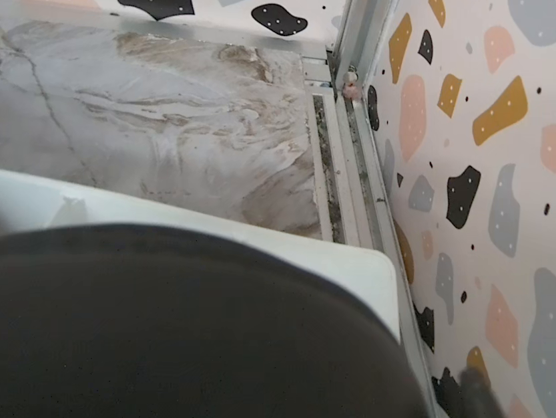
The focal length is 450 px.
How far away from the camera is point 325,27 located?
0.419 meters

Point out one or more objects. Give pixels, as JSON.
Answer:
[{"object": "belt", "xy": [106, 366]}]

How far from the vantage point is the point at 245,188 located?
1.024 feet

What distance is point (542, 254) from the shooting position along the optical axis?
0.637ft

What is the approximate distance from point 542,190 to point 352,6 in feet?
0.821

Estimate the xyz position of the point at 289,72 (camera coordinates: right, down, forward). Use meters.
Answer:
(0.010, -0.104, 0.370)

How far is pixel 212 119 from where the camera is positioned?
1.090ft

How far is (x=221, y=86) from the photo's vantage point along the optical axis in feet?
1.146

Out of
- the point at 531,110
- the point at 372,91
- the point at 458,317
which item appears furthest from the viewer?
the point at 372,91

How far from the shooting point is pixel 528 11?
0.646ft

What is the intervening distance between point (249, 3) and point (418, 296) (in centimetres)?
27.2

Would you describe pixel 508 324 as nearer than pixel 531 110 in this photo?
No

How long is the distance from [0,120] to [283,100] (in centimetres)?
16.6

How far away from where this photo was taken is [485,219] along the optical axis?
9.42 inches

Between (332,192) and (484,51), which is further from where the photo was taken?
(332,192)

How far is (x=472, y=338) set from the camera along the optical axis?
9.93 inches

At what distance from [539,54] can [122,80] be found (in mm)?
271

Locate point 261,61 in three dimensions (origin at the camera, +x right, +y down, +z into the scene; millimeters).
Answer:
(-12, -113, 373)
